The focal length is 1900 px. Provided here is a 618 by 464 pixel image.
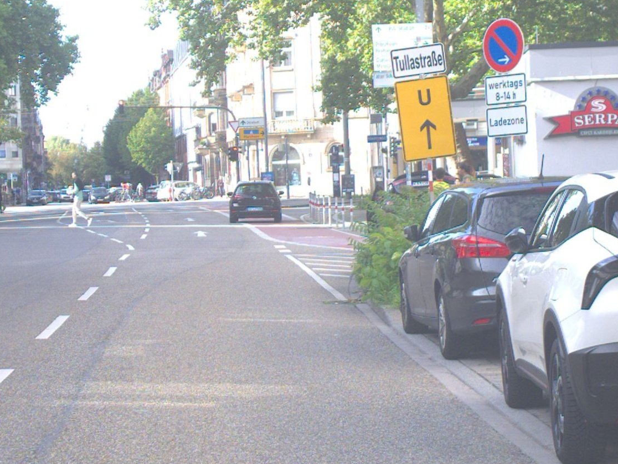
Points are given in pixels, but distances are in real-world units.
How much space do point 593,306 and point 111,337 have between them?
379 inches

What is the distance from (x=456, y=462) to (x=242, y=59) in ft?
190

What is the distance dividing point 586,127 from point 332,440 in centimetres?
3674

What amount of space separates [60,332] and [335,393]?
19.3ft

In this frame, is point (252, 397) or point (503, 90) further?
point (503, 90)

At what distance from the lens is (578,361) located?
9.54 m

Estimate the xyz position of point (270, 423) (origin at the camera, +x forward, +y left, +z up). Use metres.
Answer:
(12.19, 0.25, -1.22)

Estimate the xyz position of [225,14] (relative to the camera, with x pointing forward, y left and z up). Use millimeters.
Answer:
(70568, 3127, 8041)

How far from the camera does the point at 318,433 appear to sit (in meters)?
11.7

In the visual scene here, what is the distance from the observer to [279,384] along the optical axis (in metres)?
14.6

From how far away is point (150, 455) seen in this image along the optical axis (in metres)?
10.7

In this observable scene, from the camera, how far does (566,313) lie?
9.70 m

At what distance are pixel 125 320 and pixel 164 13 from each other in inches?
1837

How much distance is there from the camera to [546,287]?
11188mm

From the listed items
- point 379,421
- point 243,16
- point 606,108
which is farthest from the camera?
point 243,16

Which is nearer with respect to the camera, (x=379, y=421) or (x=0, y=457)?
(x=0, y=457)

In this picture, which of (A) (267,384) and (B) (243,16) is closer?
(A) (267,384)

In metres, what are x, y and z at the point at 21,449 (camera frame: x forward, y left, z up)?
(10.87, 1.65, -1.24)

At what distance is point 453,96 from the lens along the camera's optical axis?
2093 cm

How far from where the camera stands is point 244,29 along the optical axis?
6565 cm

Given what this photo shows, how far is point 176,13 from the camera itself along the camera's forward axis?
219ft

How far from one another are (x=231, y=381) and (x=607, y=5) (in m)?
43.5

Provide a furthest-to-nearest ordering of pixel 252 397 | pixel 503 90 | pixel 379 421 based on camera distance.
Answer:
pixel 503 90, pixel 252 397, pixel 379 421
